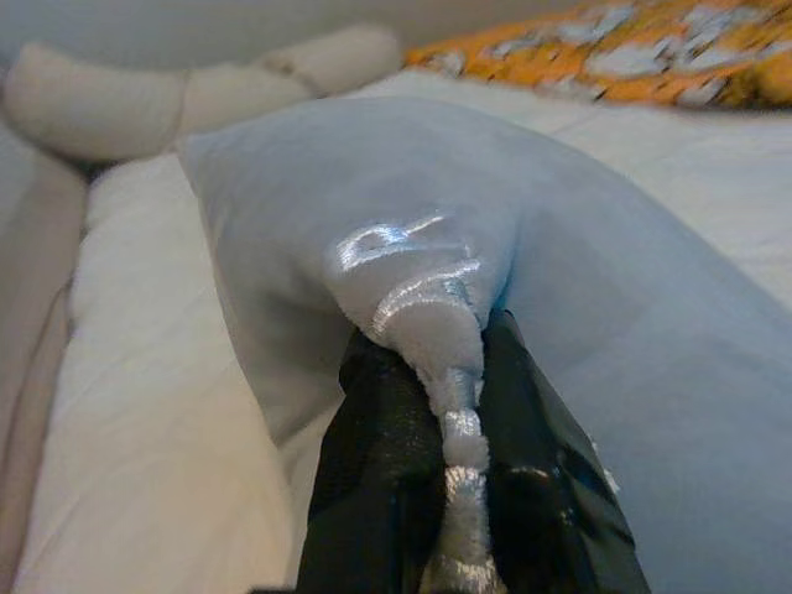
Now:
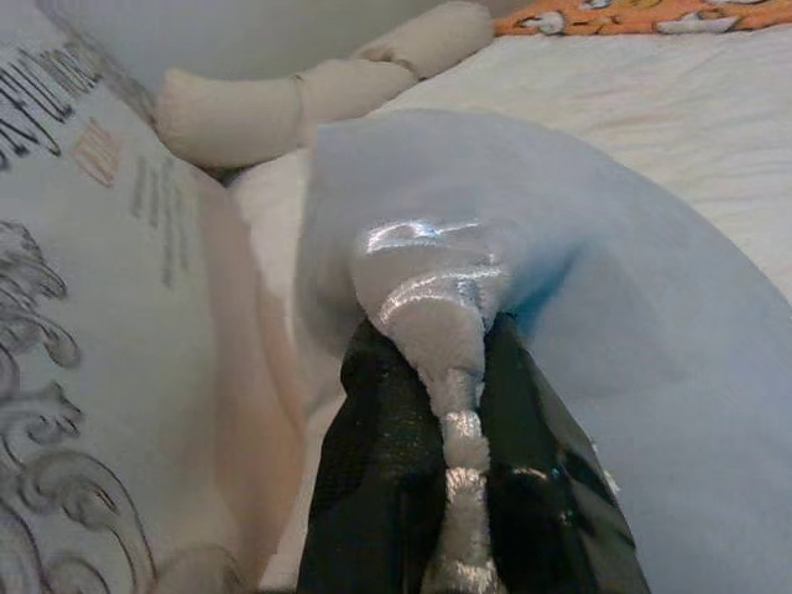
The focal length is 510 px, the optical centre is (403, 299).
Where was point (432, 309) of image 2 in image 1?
moved
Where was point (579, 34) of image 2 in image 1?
[477, 75]
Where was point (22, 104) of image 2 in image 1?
out of view
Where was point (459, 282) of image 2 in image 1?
moved
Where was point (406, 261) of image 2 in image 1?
moved
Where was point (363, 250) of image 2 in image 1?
moved
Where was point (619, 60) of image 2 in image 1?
[501, 109]
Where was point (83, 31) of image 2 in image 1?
out of view
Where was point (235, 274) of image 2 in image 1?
[25, 286]
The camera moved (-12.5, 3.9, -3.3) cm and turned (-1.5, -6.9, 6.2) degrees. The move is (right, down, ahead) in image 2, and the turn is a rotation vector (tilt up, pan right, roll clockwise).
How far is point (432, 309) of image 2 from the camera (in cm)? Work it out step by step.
In image 1: it moved, so can't triangulate
Depth ~ 7.0 cm
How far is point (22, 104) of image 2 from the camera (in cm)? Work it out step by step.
In image 1: out of view, so can't triangulate
Depth ~ 41.0 cm
